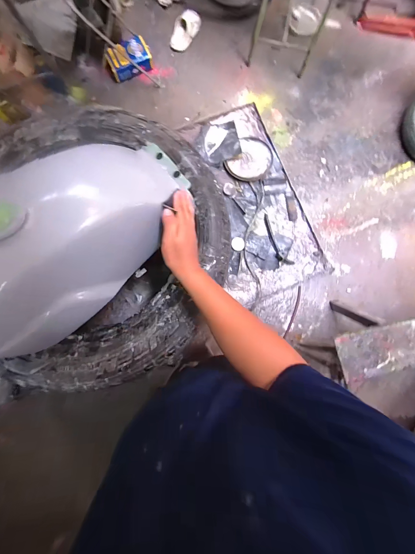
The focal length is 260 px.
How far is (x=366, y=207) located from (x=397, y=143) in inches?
18.26

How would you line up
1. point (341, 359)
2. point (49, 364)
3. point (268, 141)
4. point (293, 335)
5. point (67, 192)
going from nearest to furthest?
1. point (67, 192)
2. point (49, 364)
3. point (268, 141)
4. point (341, 359)
5. point (293, 335)

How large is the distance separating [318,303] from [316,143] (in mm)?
981

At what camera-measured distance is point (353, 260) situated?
148.6 cm

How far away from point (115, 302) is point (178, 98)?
55.26 inches

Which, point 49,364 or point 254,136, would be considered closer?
point 49,364

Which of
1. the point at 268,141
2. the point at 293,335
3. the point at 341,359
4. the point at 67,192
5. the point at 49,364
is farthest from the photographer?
the point at 293,335

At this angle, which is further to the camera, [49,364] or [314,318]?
[314,318]

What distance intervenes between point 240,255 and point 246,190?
21.4 centimetres

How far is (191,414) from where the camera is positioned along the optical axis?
0.382m

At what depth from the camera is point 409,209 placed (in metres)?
1.567

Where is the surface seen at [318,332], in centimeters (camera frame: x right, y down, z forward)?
(58.2, 28.2, 137.7)

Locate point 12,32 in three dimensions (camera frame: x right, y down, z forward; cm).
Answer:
(-99.8, -125.1, 121.9)

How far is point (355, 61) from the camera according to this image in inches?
64.07

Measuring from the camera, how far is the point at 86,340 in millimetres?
578

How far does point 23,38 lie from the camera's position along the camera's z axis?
1.242 metres

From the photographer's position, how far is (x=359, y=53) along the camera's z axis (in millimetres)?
1582

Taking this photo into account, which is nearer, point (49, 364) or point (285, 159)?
point (49, 364)

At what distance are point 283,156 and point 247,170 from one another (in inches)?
38.26

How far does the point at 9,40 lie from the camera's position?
48.76 inches

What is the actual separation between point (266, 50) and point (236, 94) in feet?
1.059

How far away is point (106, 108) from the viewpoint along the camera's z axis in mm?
615

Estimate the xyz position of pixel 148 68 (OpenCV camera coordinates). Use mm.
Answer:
(-374, -1320, 1520)
